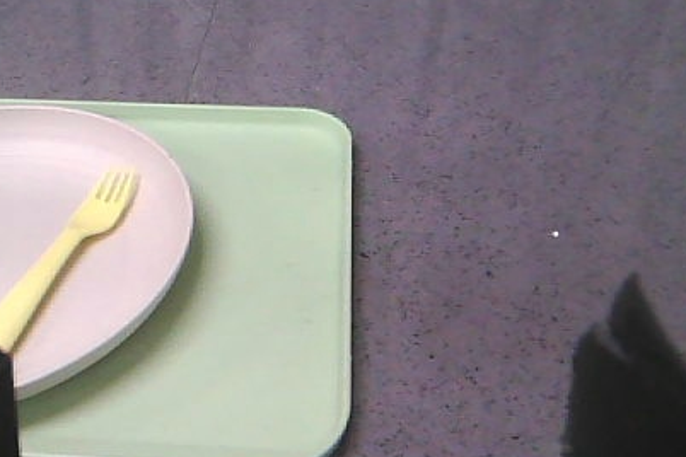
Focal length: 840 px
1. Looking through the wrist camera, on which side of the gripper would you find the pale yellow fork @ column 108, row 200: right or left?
left
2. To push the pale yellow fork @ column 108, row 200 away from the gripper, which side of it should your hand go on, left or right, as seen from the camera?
right
